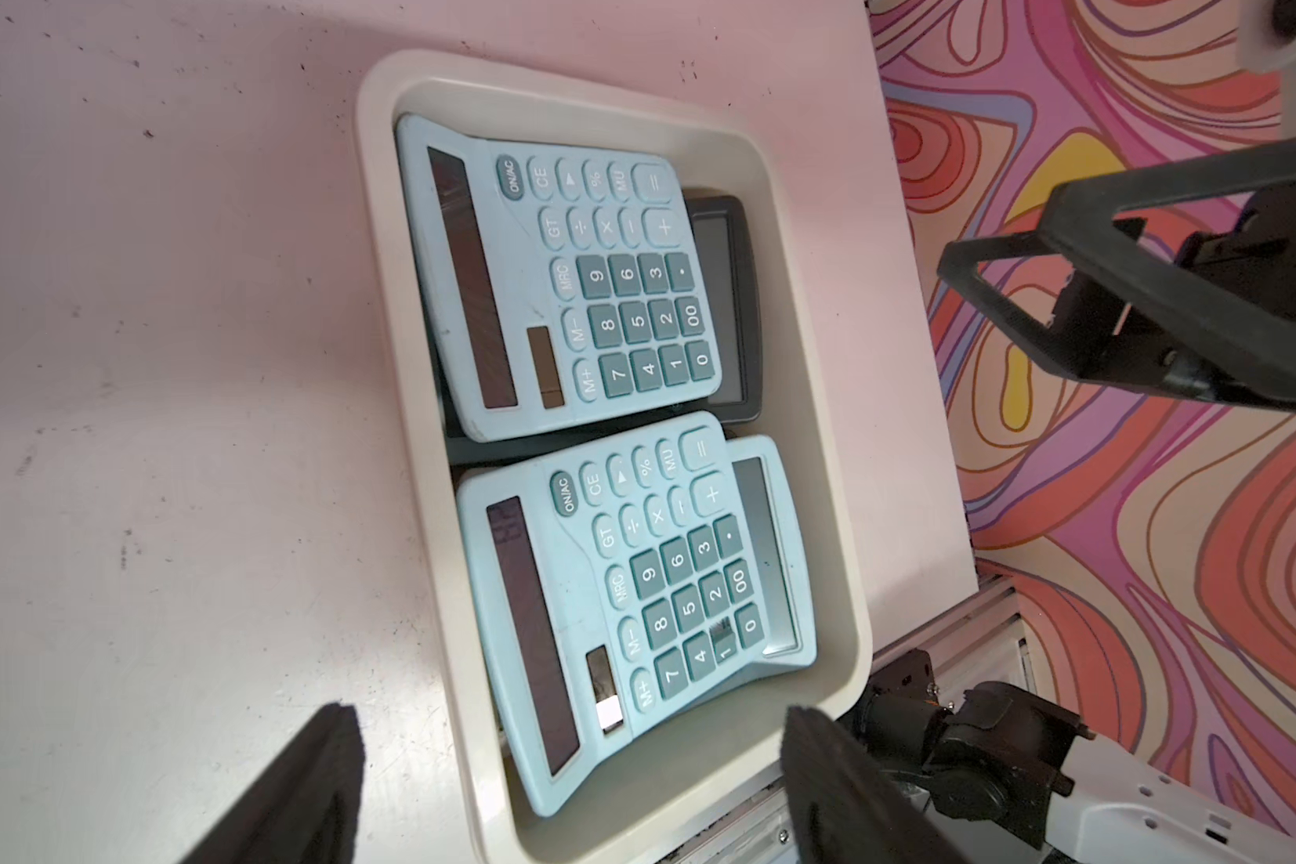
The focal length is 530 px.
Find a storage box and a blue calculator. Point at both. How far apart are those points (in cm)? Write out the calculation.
Storage box: at (672, 779), depth ≈ 21.9 cm
Blue calculator: at (562, 290), depth ≈ 22.7 cm
Offset across the image ≈ 19.8 cm
Depth offset = 22.7 - 21.9 = 0.8 cm
Total distance = √(offset across the image² + depth offset²) = √(19.8² + 0.8²) = 19.8 cm
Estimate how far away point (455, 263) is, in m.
0.201
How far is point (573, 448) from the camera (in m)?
0.221
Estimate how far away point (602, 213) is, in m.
0.241
